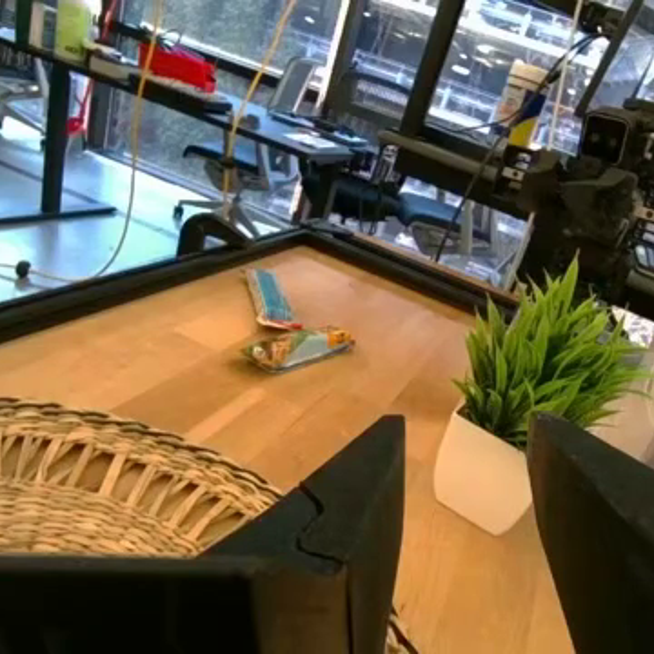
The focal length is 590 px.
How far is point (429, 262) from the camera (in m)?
0.871
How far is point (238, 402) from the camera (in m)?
0.424
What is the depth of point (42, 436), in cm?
32.0
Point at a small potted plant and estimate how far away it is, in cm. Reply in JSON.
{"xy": [551, 366], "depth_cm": 33.6}
